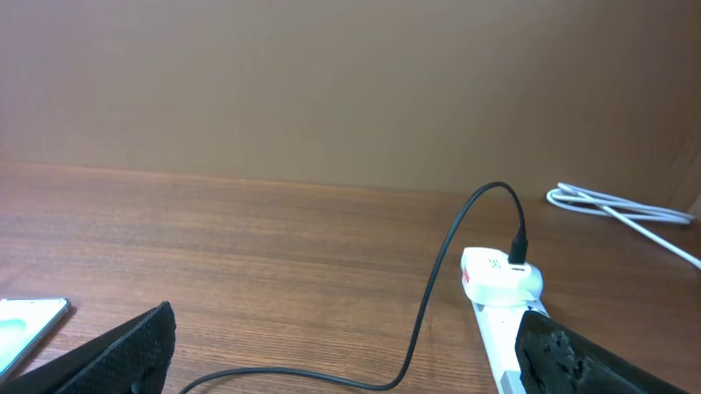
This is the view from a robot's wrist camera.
lateral offset of the phone from the gripper fingers?
a: left 29.0 centimetres
b: right 29.0 centimetres
Answer:
a
remaining gripper advance to the phone?
a: 80.8 centimetres
b: 17.2 centimetres
c: 175.1 centimetres
d: 37.3 centimetres
Answer:
b
